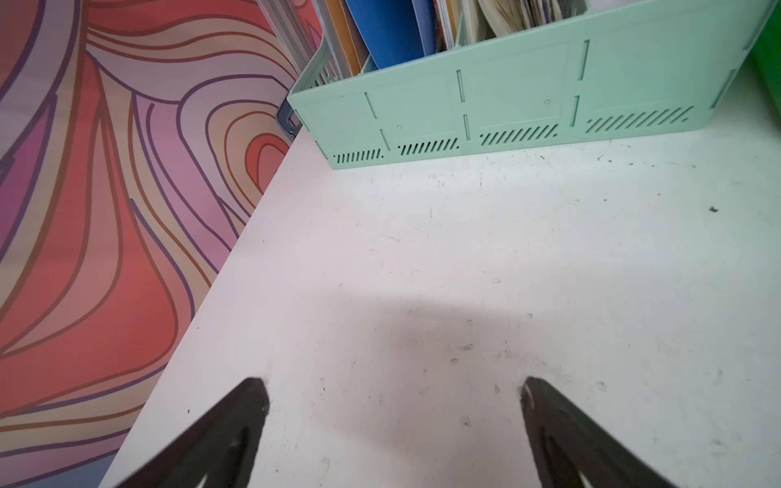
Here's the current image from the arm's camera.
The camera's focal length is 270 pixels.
Measured at the fingertips, my distance to the mint-green file organizer at (x=630, y=70) is 23 cm.
